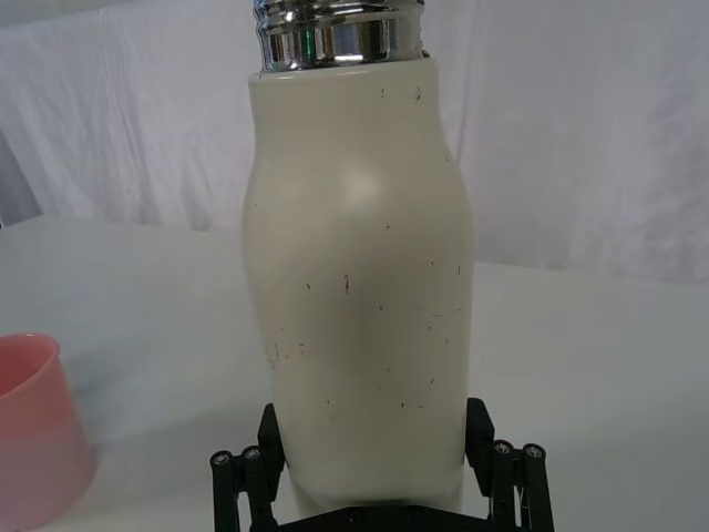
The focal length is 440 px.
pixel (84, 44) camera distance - 65 cm
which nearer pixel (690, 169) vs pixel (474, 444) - pixel (474, 444)
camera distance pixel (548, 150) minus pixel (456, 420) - 31 cm
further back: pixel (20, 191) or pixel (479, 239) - pixel (20, 191)
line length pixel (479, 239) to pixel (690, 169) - 21 cm
